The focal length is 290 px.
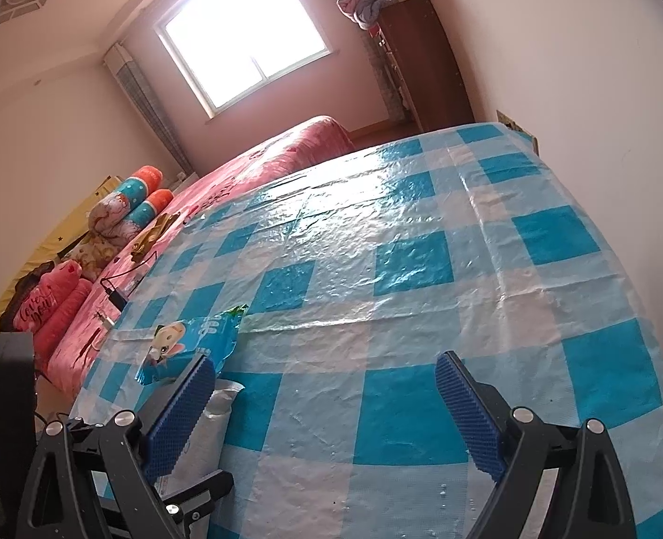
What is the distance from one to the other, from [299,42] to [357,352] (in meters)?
2.806

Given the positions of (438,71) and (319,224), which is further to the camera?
(438,71)

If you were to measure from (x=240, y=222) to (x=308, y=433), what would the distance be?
0.336m

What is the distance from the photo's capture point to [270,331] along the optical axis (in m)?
0.213

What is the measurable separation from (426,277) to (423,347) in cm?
5.3

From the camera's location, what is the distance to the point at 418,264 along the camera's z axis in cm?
19.9

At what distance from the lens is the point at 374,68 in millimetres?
1975

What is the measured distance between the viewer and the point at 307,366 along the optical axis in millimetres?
176

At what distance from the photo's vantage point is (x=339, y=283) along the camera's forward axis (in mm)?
221

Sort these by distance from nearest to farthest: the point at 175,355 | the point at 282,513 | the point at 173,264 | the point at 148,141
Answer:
the point at 282,513 < the point at 175,355 < the point at 173,264 < the point at 148,141

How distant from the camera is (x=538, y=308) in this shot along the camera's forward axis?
132 millimetres

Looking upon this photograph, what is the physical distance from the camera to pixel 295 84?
7.366ft

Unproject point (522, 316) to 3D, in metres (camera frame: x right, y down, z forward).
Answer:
(0.106, 0.025, 0.134)

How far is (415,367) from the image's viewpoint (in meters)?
0.145

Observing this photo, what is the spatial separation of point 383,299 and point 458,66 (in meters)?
1.529

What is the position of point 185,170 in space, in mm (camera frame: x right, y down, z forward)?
(-1630, -1118, 2826)

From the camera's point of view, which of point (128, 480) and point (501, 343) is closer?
point (128, 480)

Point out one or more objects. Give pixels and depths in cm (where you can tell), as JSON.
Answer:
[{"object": "packet", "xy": [188, 341], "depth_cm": 20.1}, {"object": "wooden cabinet", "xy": [424, 64], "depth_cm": 114.4}, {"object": "white wall", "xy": [608, 83]}, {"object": "grey pack", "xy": [222, 398], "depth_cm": 16.9}, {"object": "pink bed", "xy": [250, 172]}]
